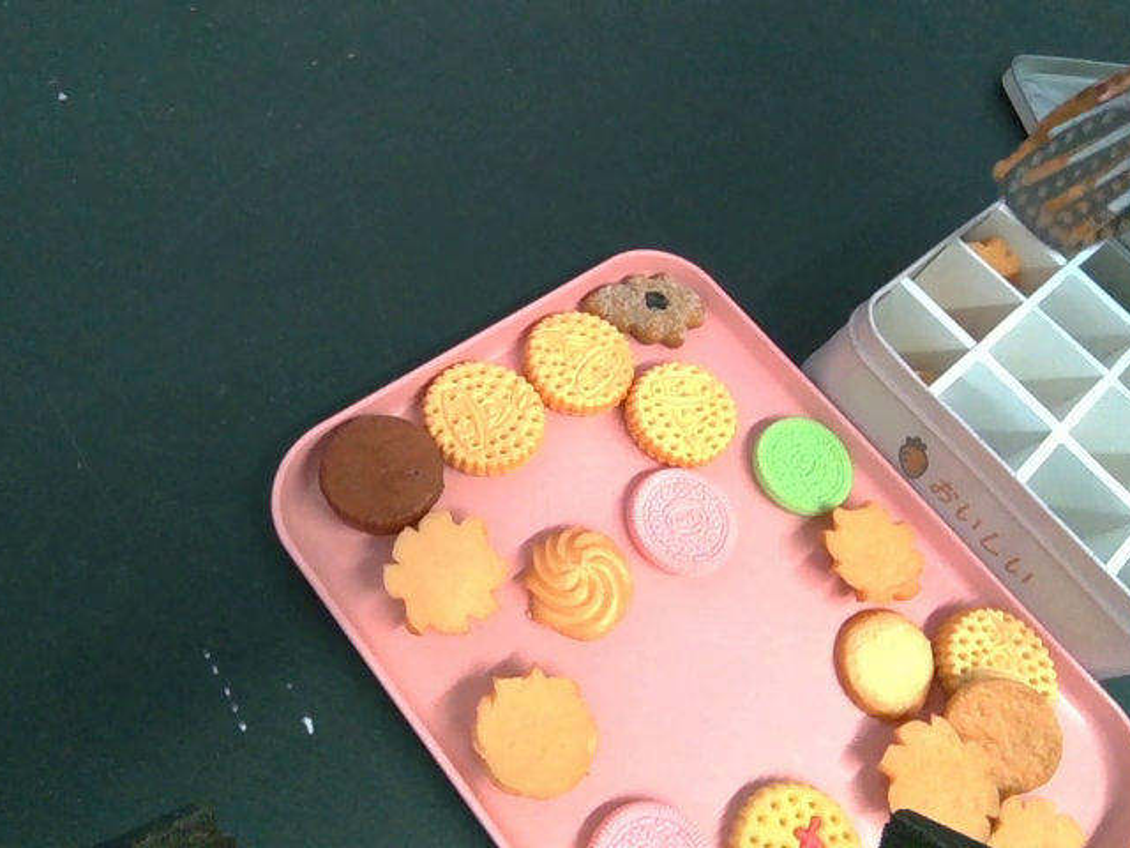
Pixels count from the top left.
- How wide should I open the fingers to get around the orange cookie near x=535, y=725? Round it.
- around 4 cm
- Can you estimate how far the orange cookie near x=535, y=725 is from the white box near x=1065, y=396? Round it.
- around 27 cm
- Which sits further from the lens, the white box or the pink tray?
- the white box
